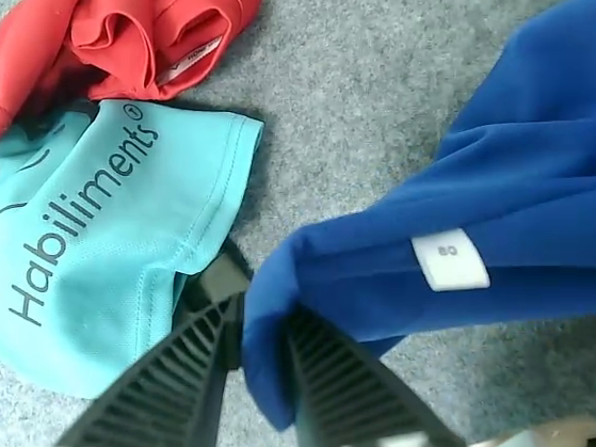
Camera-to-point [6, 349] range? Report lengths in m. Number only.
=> 0.239
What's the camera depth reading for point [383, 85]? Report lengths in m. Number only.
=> 0.253
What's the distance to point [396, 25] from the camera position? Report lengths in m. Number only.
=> 0.253
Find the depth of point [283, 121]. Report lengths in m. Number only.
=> 0.272
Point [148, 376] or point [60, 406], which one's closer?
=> point [148, 376]
